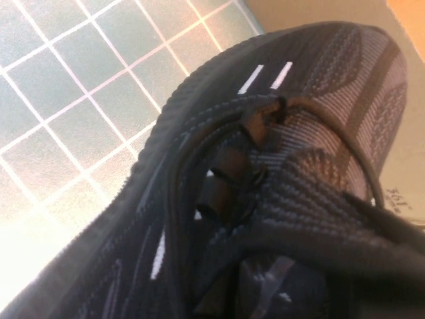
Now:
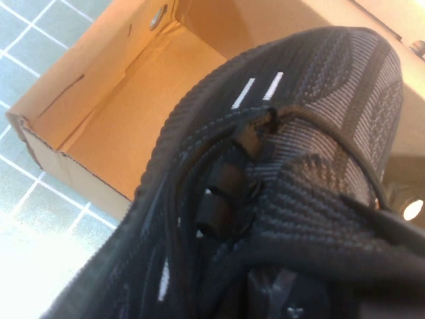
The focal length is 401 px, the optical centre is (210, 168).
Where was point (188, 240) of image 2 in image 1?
moved
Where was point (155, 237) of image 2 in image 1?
moved
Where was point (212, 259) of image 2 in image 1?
moved
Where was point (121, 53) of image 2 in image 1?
out of view
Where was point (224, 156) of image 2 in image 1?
moved
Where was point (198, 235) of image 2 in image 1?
moved
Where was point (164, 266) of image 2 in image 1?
moved
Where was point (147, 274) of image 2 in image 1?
moved
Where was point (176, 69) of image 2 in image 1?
out of view
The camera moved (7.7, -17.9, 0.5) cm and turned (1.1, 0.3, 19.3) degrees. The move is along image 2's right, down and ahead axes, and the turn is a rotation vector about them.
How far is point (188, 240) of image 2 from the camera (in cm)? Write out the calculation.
Same point in image 1: it moved, so can't triangulate
Estimated depth ≈ 10.9 cm
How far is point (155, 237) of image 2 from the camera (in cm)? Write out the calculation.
Same point in image 1: it moved, so can't triangulate
Estimated depth ≈ 10.9 cm
